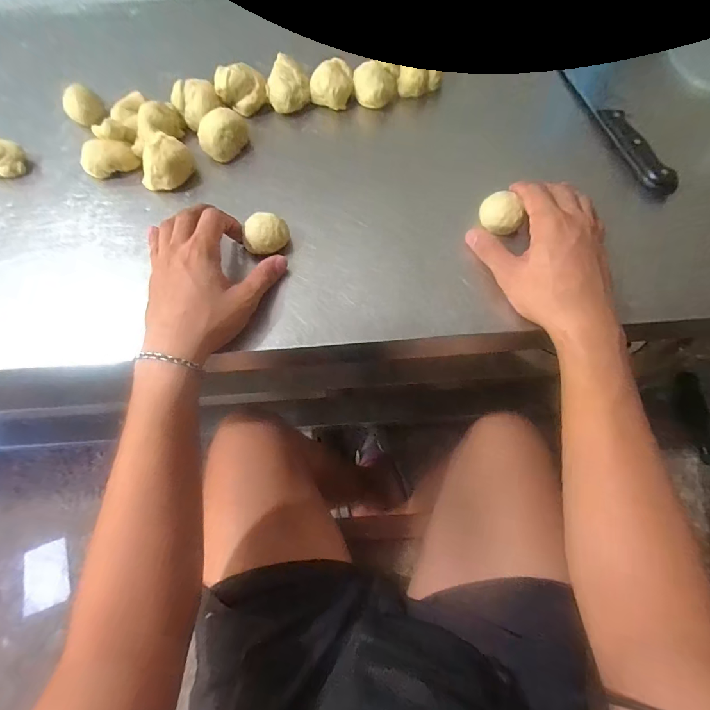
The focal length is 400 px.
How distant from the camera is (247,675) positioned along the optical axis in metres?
0.411

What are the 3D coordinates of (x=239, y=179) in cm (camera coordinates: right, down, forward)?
(-13.2, -20.1, 45.2)

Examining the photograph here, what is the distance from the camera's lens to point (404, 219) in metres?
0.444

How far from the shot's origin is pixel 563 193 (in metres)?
0.375

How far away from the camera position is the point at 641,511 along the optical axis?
303 millimetres

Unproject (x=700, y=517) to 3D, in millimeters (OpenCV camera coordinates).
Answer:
(869, 409, 999)

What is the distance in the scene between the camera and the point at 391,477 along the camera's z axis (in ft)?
3.112

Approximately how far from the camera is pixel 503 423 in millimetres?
563

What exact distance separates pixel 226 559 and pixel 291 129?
0.525 m

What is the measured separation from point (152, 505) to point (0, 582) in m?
1.049

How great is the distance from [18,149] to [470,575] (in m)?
0.740

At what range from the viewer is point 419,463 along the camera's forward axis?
1.052 metres

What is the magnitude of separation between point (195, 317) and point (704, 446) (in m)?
1.271

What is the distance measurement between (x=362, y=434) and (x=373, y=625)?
62.1 centimetres

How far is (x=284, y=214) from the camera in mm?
431

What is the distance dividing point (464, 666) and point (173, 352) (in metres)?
0.382

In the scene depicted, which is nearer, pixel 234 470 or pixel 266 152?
pixel 266 152

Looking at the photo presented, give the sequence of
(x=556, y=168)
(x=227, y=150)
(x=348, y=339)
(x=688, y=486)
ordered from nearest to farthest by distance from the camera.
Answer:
(x=348, y=339) → (x=227, y=150) → (x=556, y=168) → (x=688, y=486)

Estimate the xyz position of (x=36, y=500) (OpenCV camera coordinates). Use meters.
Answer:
(-0.844, 0.386, 1.050)

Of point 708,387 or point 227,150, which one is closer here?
point 227,150

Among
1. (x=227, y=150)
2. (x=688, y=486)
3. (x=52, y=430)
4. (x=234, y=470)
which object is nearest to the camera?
(x=227, y=150)

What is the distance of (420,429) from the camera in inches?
41.69

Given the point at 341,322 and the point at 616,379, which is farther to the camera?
the point at 341,322
